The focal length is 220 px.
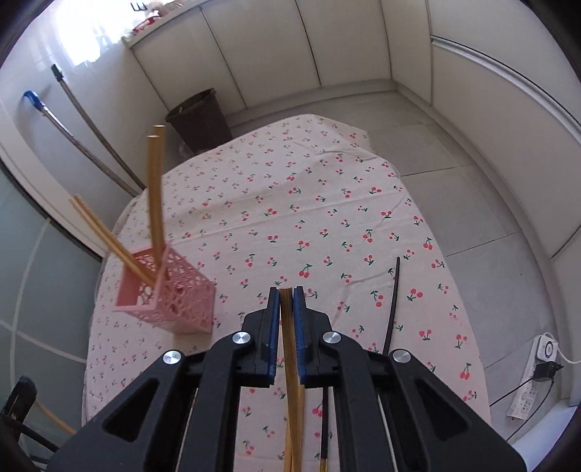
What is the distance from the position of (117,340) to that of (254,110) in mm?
1154

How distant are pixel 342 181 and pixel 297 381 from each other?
27.4 cm

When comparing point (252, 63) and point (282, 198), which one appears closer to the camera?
point (282, 198)

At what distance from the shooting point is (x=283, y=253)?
0.275 metres

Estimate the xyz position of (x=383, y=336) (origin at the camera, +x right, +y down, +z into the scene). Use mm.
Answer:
(95, 95, 190)

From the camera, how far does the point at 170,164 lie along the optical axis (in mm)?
923

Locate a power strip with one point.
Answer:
(527, 396)

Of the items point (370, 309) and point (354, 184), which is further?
point (354, 184)

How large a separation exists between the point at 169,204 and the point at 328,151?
32.0cm

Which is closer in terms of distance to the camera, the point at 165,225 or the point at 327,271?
the point at 327,271

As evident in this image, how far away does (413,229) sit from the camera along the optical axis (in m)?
0.240

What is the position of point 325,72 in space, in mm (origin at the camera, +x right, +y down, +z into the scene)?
(194, -832, 867)

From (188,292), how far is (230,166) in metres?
0.272

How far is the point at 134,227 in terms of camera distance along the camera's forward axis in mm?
426

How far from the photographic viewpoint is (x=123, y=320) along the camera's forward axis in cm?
29.1

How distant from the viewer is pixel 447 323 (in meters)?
0.171

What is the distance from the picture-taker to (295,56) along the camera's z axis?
31.16 inches

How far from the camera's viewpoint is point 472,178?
1.741 ft
